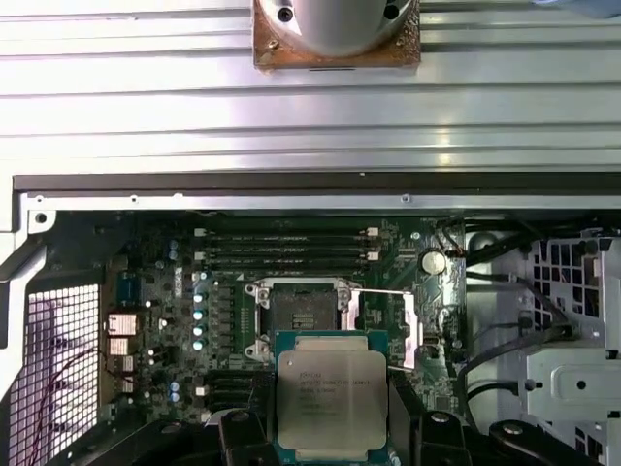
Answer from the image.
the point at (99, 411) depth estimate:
12.0 inches.
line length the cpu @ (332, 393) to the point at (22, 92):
16.5 inches.
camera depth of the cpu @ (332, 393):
5.9 inches.
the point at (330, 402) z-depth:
5.9 inches.
